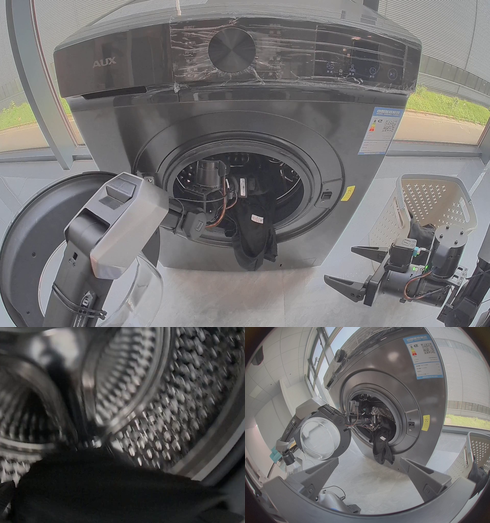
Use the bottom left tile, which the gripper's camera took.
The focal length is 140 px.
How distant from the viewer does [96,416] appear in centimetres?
29.0

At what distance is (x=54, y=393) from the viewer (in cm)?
19.5

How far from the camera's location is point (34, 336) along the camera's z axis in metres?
0.13

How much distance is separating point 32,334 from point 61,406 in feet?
0.42

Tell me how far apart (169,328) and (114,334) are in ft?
0.45

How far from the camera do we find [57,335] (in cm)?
14.5

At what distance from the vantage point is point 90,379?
218 millimetres

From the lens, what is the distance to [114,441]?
1.120 feet

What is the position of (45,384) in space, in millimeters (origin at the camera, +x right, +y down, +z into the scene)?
(-115, -62, 177)

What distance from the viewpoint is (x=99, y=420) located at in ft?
1.00

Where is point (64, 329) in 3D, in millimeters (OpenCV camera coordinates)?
(-72, -133, 147)

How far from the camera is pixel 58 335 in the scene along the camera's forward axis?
0.15 m

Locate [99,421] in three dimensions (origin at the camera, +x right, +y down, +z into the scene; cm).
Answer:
(-5.2, -0.9, 30.4)

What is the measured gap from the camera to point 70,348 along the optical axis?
161mm
